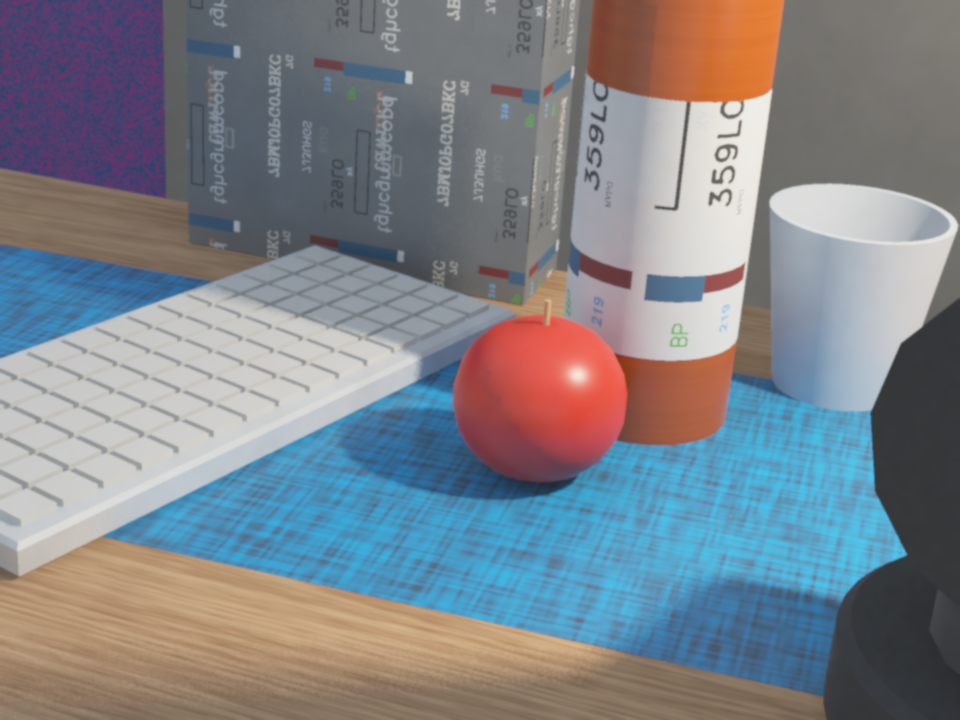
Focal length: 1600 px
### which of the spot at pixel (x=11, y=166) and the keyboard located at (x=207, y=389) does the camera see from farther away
spot at pixel (x=11, y=166)

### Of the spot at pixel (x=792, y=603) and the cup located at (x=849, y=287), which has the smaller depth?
spot at pixel (x=792, y=603)

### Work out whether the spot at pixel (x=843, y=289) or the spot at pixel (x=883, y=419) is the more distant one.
spot at pixel (x=843, y=289)

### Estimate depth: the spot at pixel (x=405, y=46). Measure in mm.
789

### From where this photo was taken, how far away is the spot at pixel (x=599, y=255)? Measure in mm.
661

